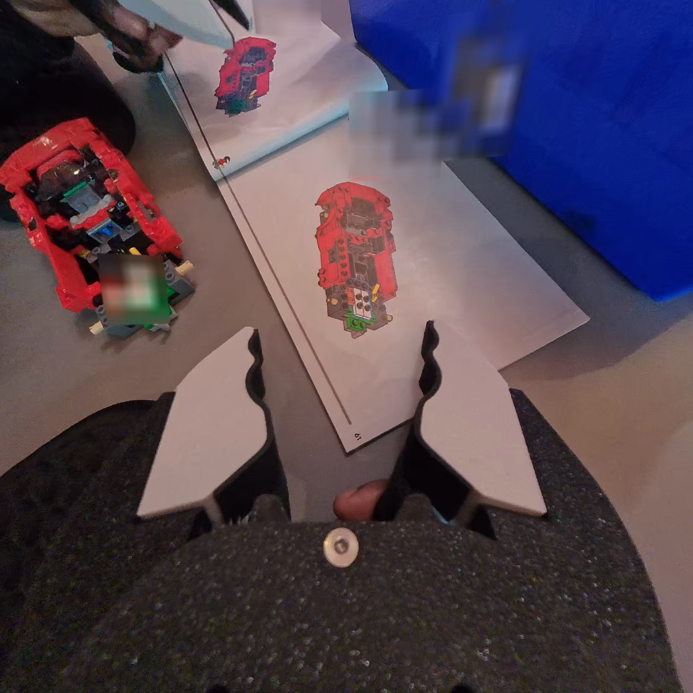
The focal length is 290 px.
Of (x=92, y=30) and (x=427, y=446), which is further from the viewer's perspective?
(x=92, y=30)

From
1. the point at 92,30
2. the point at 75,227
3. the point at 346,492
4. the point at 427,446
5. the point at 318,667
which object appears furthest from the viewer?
the point at 92,30

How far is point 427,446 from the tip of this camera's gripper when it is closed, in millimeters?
83

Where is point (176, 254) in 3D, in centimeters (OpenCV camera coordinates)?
(-10.1, -5.5, 17.4)

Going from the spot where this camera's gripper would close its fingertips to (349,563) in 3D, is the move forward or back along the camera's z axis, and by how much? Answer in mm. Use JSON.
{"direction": "back", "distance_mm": 95}

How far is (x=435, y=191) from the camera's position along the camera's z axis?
16.7cm

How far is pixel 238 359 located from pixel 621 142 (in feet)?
0.513

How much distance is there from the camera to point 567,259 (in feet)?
0.476

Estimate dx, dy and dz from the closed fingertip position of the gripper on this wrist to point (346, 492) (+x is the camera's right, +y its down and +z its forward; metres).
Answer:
(0.001, 0.074, -0.015)

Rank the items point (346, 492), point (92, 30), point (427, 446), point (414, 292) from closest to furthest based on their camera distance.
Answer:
point (427, 446), point (346, 492), point (414, 292), point (92, 30)

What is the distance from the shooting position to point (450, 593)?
44 mm

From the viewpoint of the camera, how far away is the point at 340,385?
0.142 metres

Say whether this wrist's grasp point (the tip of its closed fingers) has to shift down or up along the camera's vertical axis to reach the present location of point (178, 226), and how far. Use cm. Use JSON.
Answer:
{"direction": "up", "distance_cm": 6.8}

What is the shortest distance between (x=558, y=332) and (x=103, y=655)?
170 mm

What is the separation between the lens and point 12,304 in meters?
0.188

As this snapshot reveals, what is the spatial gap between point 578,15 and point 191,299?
0.199 meters

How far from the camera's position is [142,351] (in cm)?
16.4

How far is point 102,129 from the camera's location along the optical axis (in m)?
0.207

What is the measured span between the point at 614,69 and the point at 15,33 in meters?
0.340

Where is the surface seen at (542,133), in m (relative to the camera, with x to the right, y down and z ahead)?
(0.087, -0.094, 0.128)

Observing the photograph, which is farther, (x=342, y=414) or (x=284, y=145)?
(x=284, y=145)

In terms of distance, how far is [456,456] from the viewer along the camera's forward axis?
0.069 metres

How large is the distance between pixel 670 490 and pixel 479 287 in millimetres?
109

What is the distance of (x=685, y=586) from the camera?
0.104m

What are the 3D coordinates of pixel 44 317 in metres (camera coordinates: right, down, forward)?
(-0.188, -0.018, 0.181)

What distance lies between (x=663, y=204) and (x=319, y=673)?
164 millimetres
